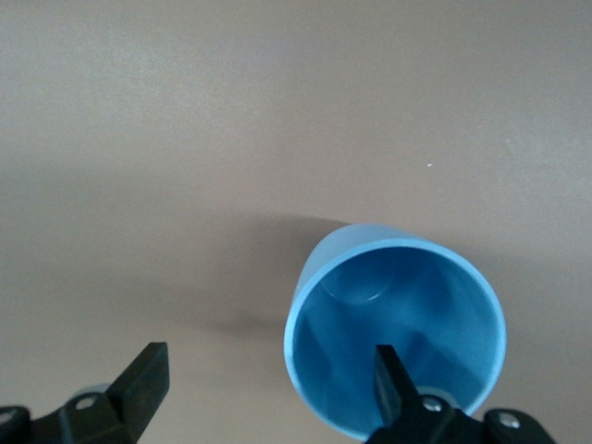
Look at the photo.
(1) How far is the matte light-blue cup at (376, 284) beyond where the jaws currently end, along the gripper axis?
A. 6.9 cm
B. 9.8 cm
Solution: A. 6.9 cm
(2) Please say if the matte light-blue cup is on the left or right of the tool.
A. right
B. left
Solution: A. right
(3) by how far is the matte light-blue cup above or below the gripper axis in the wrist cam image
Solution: up 1.2 cm
